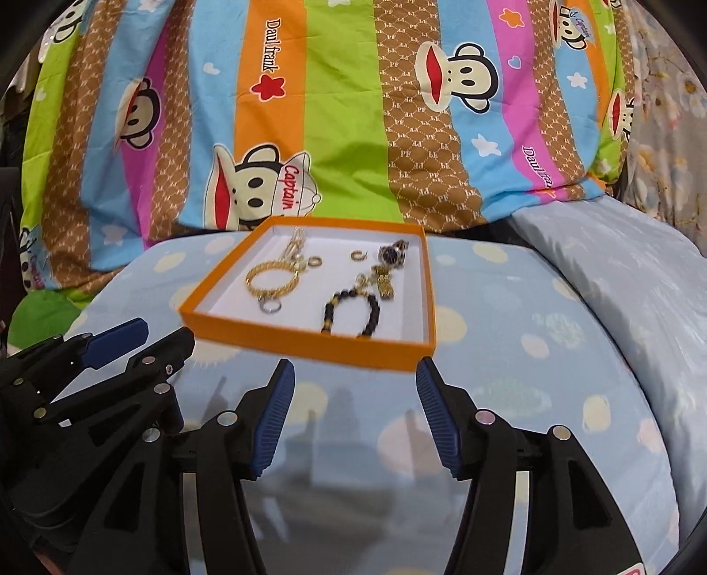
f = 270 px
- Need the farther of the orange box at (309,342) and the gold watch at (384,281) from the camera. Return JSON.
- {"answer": "gold watch"}
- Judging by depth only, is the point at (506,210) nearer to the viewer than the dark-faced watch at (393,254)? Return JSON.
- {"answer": false}
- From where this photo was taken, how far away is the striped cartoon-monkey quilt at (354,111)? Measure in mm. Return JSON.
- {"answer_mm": 415}
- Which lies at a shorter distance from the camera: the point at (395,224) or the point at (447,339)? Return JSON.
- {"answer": "point at (447,339)"}
